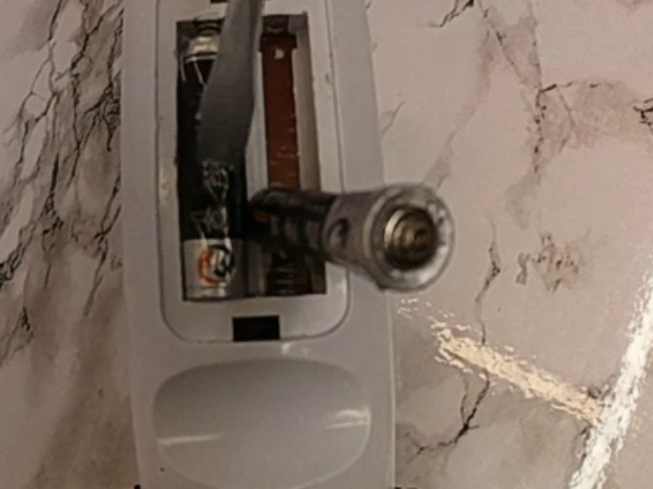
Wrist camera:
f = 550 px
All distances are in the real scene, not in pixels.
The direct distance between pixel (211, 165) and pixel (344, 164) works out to 0.8 inches.
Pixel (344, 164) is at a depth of 3.3 inches.
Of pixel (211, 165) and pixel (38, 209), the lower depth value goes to pixel (211, 165).
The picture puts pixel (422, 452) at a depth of 5.5 inches.
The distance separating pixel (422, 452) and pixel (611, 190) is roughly 3.6 inches.
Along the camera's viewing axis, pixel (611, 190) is 5.8 inches out.
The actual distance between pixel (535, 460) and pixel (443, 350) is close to 1.6 inches.
